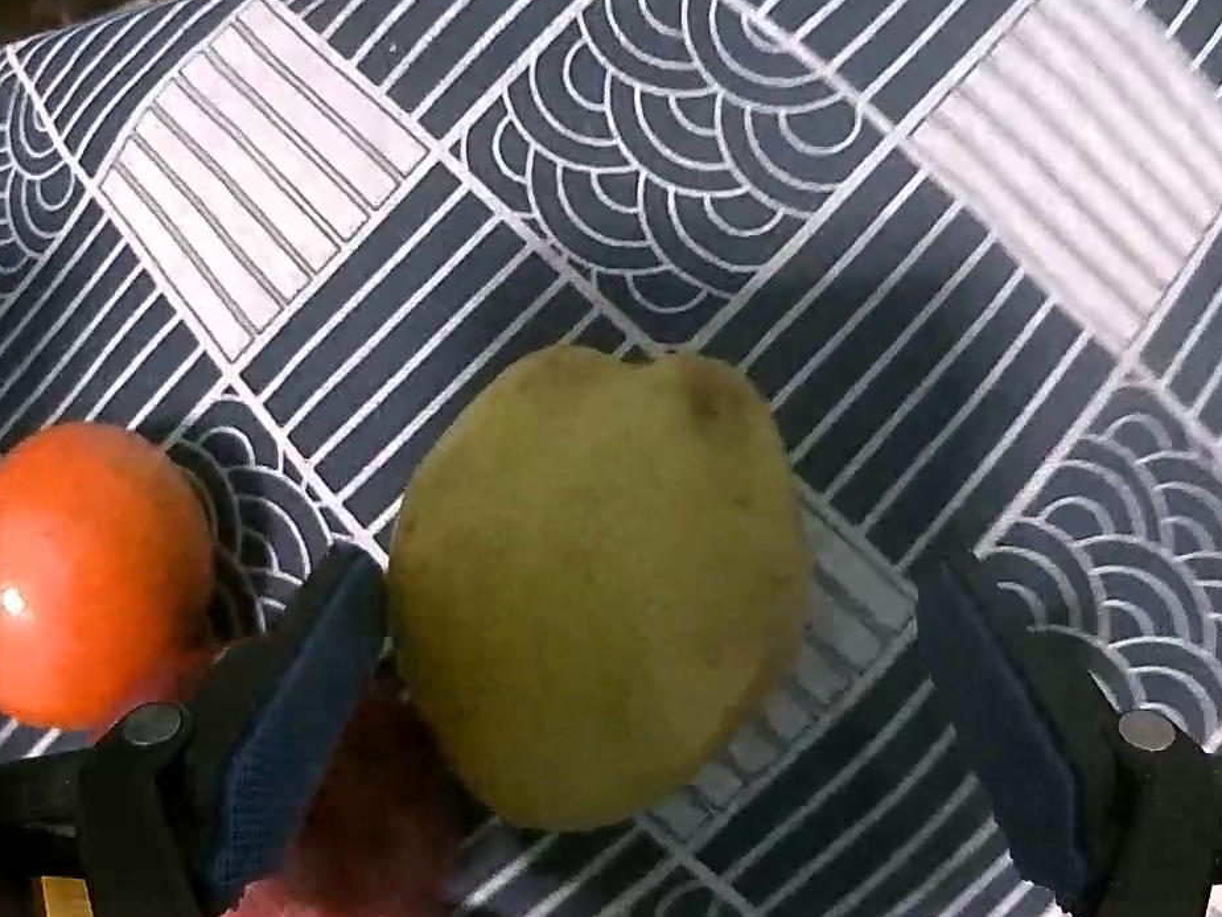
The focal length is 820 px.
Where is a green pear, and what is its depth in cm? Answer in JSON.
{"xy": [601, 580], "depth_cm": 10.4}
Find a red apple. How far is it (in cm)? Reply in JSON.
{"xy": [344, 871], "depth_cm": 10.0}
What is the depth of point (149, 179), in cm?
18.5
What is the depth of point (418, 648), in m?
0.115
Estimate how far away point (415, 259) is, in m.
0.182
